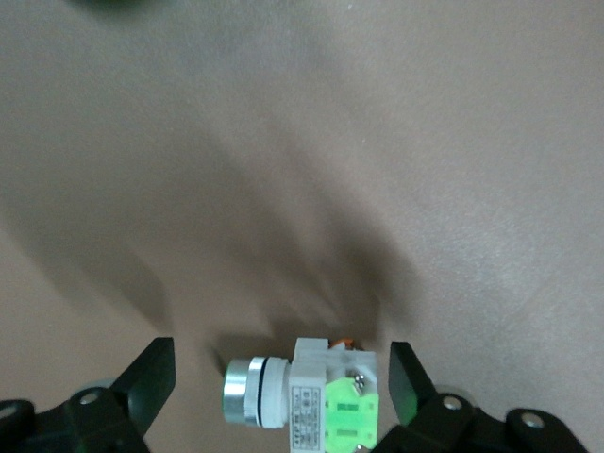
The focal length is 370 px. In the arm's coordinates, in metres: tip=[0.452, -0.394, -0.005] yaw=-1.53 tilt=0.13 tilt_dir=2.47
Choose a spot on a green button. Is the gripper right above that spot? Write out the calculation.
Green button: at (306, 401)
Spot straight below the gripper: (282, 368)
Gap right in the picture ~ 0.013 m
Gap up in the picture ~ 0.002 m
Picture right, in the arm's axes = (cos(yaw), sin(yaw)) = (cos(-1.53), sin(-1.53)) = (0.041, -0.999)
Picture up, in the arm's axes = (-sin(yaw), cos(yaw)) = (0.999, 0.041)
Move = gap right * picture right + gap up * picture up = 0.013 * (0.041, -0.999) + 0.002 * (0.999, 0.041) = (0.003, -0.013) m
Target = tip + move = (0.452, -0.394) + (0.003, -0.013) = (0.455, -0.407) m
Length of the move = sqrt(0.003**2 + (-0.013)**2) = 0.013 m
Lined up (within 0.02 m)? 0.013 < 0.02, so yes
